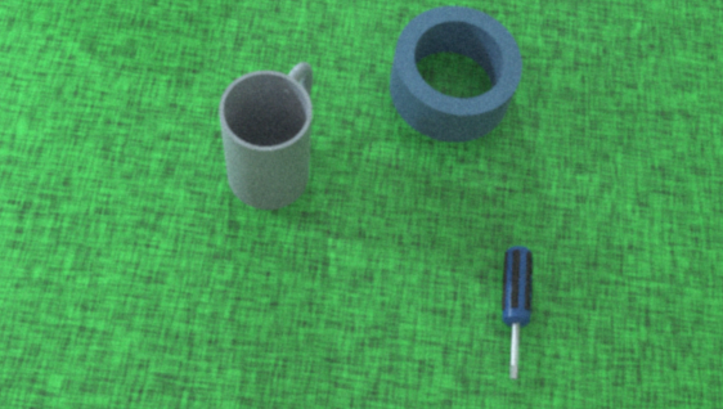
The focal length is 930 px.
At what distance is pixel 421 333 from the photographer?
726 mm

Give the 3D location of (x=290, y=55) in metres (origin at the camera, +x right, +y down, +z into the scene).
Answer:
(-0.062, -0.130, 0.819)

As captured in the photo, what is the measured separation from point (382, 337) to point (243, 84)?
0.219 m

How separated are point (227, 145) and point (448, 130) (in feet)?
0.632

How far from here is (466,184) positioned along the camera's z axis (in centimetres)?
78.1

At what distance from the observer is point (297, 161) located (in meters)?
0.701

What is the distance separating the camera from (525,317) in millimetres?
715

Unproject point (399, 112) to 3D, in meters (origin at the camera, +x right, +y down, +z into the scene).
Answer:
(0.033, -0.079, 0.801)

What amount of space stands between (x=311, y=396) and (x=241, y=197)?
168 millimetres

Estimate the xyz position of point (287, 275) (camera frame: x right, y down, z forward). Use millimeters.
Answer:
(-58, 56, 738)

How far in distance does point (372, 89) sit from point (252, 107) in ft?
0.418

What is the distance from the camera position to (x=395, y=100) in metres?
0.799

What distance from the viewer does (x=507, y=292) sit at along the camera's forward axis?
72.6 cm

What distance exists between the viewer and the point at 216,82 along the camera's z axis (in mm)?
803

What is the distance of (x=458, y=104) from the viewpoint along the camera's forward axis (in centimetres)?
75.6

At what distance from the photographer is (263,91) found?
71.1 cm
